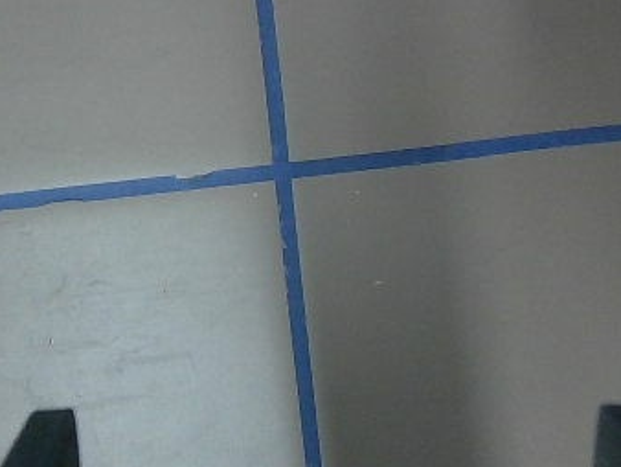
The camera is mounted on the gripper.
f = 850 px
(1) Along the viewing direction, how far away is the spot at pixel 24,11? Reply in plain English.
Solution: The depth of the spot at pixel 24,11 is 489 mm.
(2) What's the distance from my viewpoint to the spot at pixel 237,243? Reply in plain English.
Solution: The distance from the camera to the spot at pixel 237,243 is 505 mm.
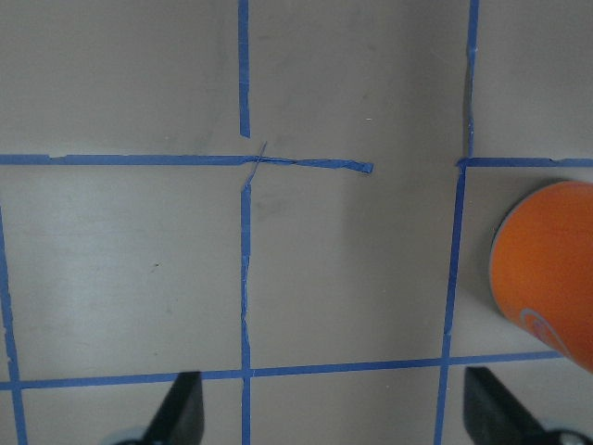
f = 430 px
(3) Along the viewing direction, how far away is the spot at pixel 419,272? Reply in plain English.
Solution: The depth of the spot at pixel 419,272 is 492 mm.
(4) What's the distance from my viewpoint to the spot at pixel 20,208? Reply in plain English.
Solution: The distance from the camera to the spot at pixel 20,208 is 421 mm.
